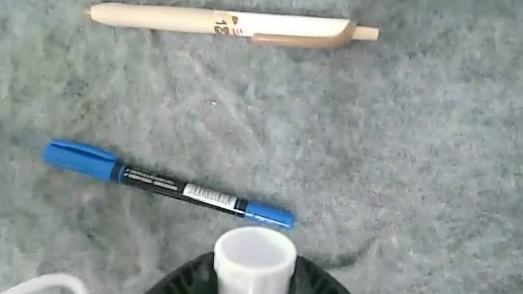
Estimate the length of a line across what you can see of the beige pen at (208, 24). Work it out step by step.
True span ~ 14.4 cm
Opposite edges: (89, 16), (377, 36)
Span in the image = sqrt((377 - 89)**2 + (36 - 16)**2) = 289 px
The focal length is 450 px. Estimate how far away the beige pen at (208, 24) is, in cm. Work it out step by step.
Depth = focal length * true span / span in the image = 450 * 14.4 / 289 = 22.4 cm
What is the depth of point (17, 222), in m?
0.28
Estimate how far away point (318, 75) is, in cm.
22.7
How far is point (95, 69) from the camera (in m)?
0.24
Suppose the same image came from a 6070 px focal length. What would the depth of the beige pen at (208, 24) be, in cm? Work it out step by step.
Depth = focal length * true span / span in the image = 6070 * 14.4 / 289 = 302.4 cm
